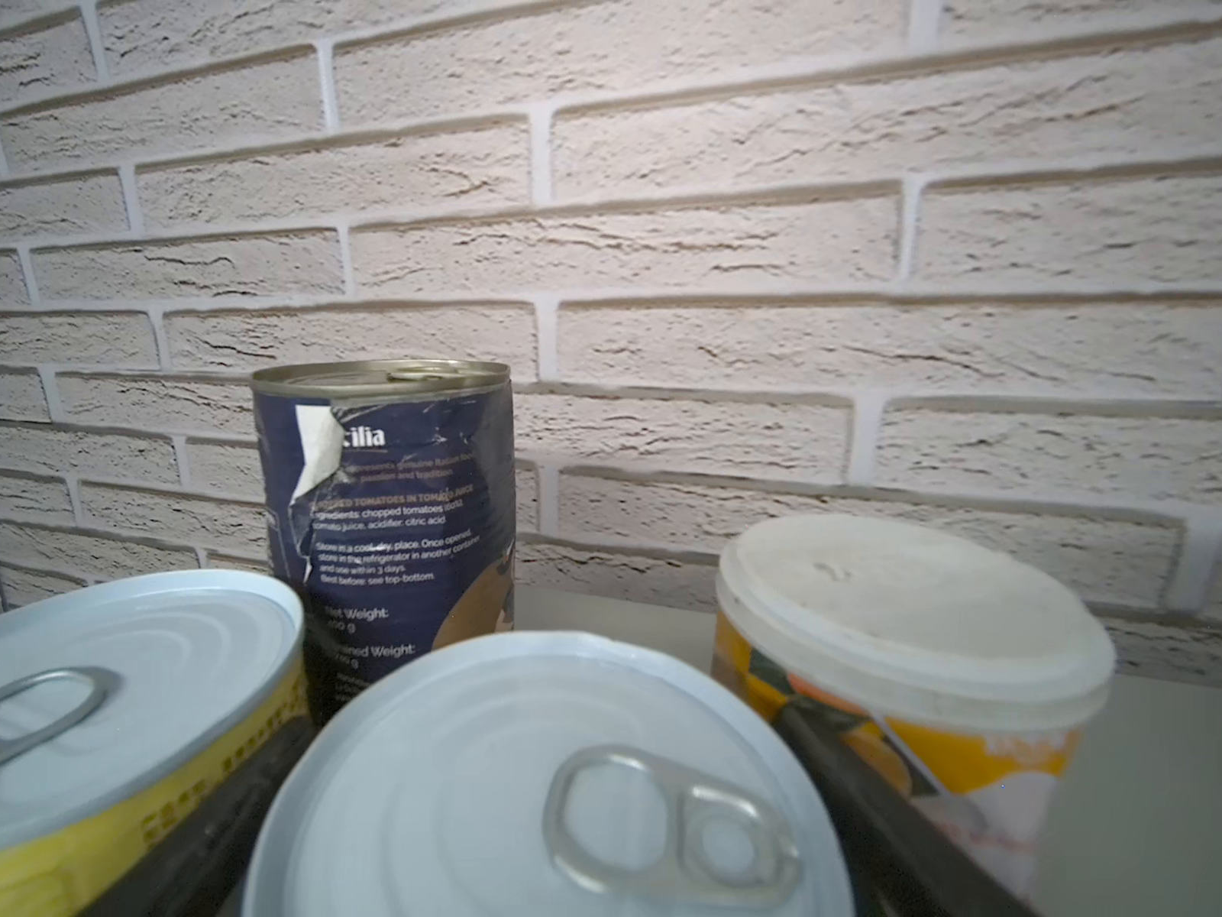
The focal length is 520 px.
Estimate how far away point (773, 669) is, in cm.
9.6
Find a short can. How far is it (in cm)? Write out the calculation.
Location: (480, 792)
Opposite edges: (291, 774), (806, 774)
Span in the image = 806 - 291 = 515 px
Real span ≈ 7.6 cm
Depth = focal length * real span / span in the image = 520 * 7.6 / 515 = 7.7 cm
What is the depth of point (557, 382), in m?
0.311
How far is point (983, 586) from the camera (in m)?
0.101
